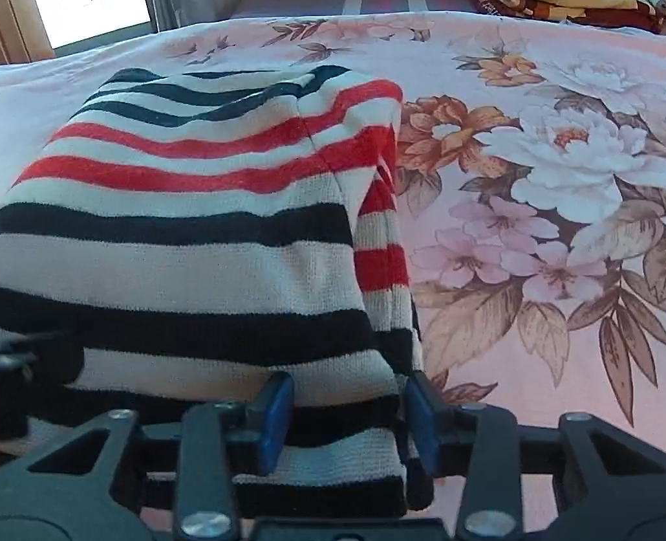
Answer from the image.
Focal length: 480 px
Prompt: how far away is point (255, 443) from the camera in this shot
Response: 9.1cm.

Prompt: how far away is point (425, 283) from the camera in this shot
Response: 22.0cm.

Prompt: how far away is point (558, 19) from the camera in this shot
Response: 106.6cm.

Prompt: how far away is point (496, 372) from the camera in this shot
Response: 18.2cm.

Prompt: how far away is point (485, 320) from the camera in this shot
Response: 20.1cm.

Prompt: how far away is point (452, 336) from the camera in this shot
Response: 19.8cm.

